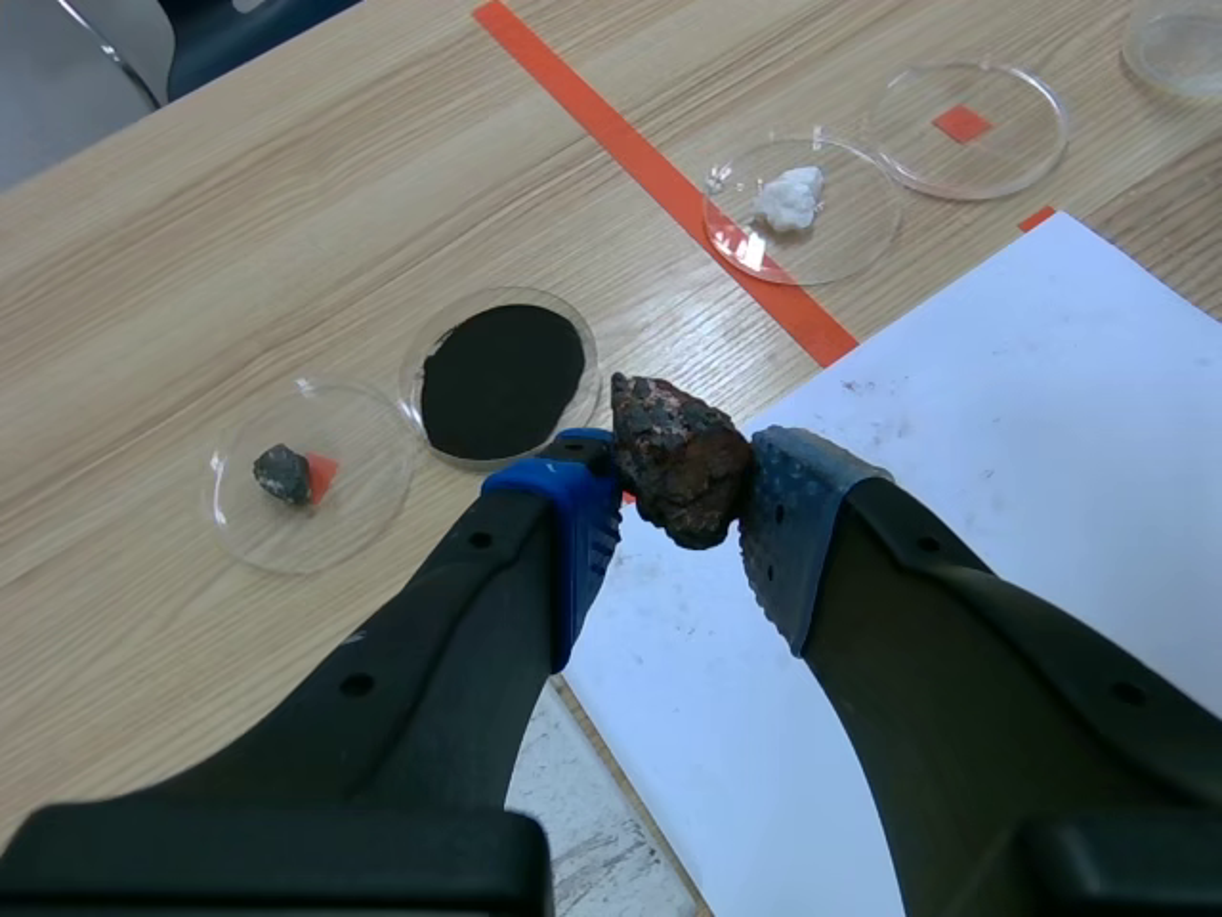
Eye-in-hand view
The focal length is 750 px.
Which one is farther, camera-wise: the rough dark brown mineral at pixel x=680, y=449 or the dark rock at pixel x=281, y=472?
The dark rock.

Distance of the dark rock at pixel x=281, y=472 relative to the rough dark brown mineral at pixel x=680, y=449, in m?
0.232 m.

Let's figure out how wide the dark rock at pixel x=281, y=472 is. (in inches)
1.0 in.

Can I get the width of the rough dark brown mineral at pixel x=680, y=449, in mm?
28 mm.

